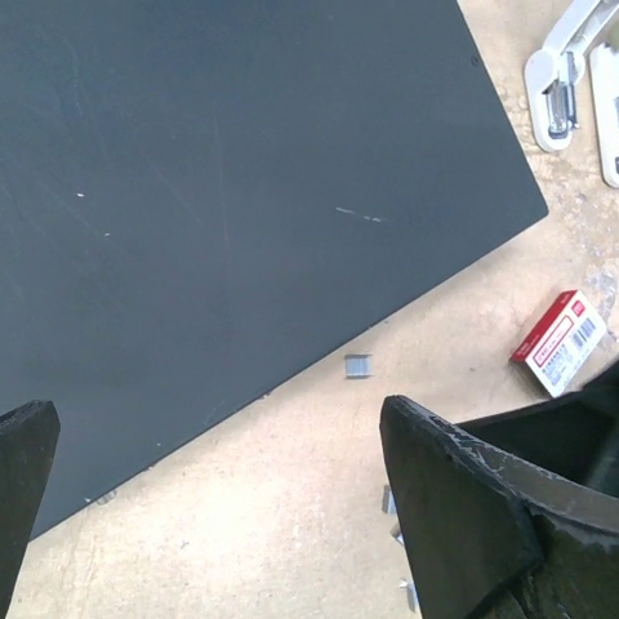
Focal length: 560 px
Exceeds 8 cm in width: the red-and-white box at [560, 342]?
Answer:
No.
